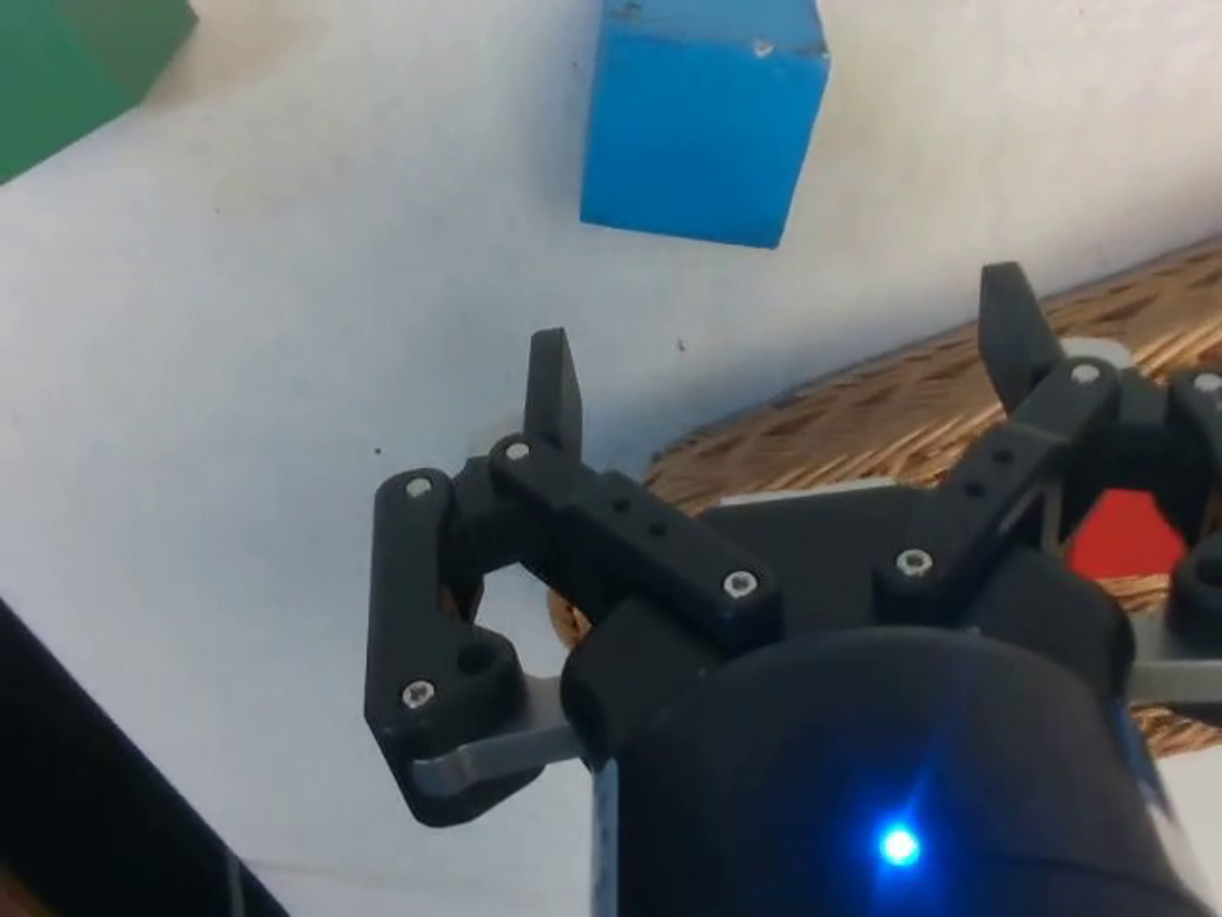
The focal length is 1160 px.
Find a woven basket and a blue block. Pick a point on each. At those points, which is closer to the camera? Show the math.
Woven basket: at (860, 413), depth ≈ 34.4 cm
Blue block: at (701, 121), depth ≈ 26.3 cm
Compare the depths: 26.3 < 34.4
Answer: blue block
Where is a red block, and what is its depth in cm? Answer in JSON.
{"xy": [1125, 535], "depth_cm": 32.7}
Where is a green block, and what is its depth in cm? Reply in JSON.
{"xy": [77, 69], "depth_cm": 26.0}
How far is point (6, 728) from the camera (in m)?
0.55
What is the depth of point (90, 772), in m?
0.57
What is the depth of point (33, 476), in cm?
41.7
